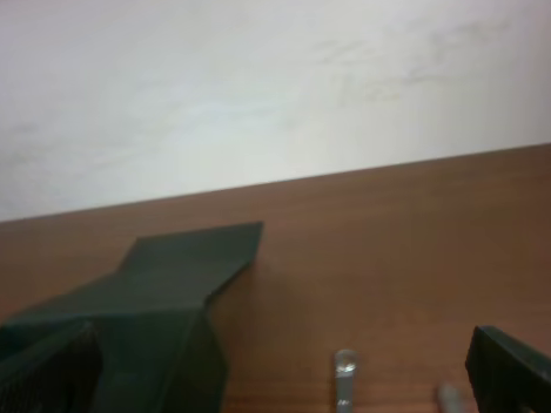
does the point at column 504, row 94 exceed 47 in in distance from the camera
no
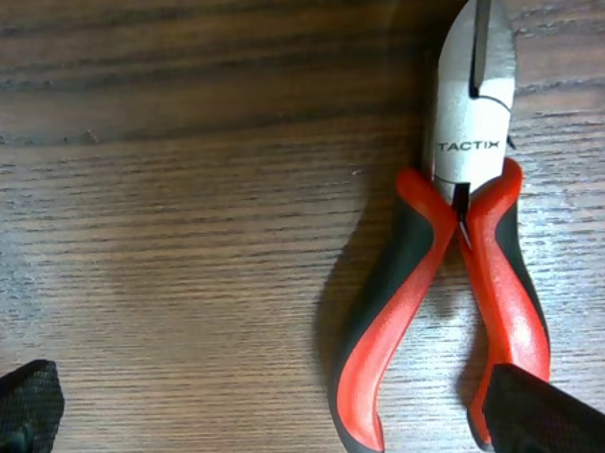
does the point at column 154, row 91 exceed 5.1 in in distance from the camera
no
